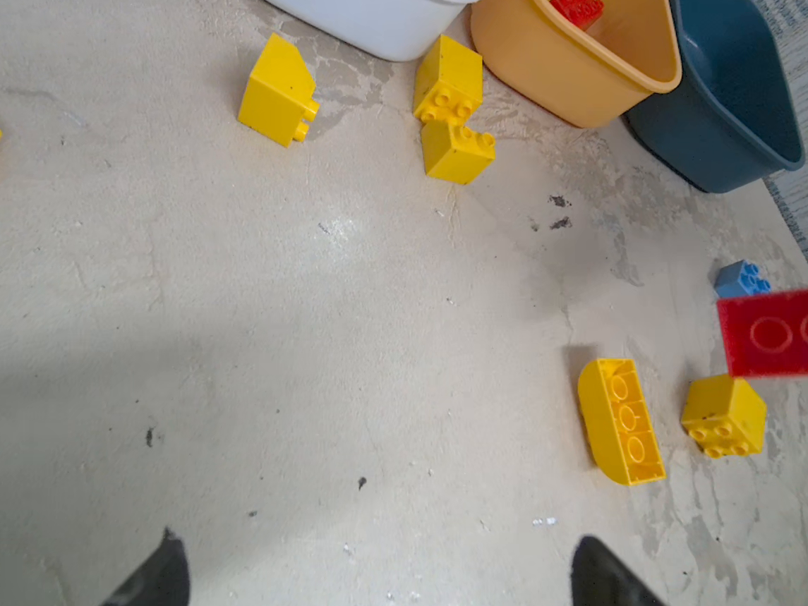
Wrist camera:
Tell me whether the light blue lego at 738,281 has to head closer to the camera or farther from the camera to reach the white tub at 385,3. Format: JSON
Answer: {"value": "closer"}
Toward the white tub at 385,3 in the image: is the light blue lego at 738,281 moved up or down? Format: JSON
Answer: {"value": "up"}
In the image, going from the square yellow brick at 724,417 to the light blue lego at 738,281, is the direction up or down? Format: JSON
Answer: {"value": "up"}
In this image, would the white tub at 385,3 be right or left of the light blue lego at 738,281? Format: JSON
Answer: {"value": "left"}
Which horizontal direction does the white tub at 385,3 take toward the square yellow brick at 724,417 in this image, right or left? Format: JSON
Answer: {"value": "right"}
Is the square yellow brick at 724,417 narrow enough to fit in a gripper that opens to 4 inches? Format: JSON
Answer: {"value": true}
